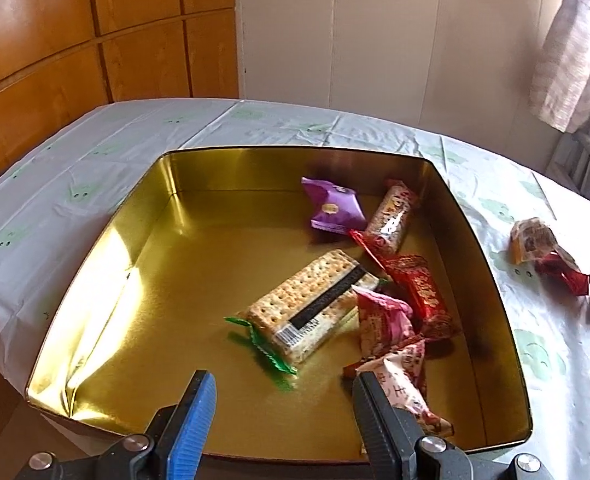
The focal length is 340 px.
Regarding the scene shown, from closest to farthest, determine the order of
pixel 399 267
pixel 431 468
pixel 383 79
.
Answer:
1. pixel 431 468
2. pixel 399 267
3. pixel 383 79

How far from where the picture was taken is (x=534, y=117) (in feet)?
3.414

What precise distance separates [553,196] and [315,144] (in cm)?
36.3

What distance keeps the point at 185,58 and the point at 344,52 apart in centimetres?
61.1

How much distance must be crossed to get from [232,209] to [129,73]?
75.4cm

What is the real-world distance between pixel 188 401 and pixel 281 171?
274 millimetres

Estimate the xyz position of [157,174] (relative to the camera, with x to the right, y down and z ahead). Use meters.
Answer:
(-0.134, -0.068, 0.309)

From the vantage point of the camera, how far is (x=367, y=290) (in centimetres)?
22.1

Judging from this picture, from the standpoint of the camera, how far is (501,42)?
92.9 centimetres

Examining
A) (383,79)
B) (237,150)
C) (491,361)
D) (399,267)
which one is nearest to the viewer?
(491,361)

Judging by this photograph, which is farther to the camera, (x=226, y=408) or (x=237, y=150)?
(x=237, y=150)

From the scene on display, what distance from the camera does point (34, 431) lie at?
0.547 meters

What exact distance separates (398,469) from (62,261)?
1.068 feet

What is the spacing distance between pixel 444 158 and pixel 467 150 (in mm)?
77

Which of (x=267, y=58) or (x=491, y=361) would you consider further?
(x=267, y=58)

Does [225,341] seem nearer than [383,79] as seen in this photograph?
Yes

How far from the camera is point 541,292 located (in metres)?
0.252

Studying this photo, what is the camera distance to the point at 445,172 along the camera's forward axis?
15.52 inches

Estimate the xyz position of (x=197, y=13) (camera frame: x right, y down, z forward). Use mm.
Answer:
(-325, -815, 960)

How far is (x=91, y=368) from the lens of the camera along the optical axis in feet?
0.619

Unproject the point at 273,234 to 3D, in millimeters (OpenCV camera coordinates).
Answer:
(-19, -5, 297)

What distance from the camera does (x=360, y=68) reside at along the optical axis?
1.218m

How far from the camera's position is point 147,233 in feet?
0.959
